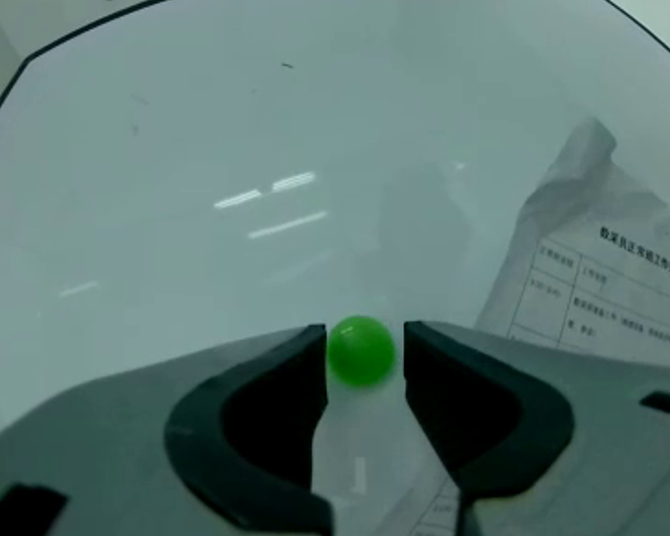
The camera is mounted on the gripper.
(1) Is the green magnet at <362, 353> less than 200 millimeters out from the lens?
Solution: Yes
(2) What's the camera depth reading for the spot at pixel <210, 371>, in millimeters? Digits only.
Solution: 79
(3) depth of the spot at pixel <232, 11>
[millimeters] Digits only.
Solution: 214
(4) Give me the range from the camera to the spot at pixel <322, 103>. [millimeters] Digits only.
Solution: 165
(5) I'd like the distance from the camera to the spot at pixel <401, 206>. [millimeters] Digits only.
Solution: 141
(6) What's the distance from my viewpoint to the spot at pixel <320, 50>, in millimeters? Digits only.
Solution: 184
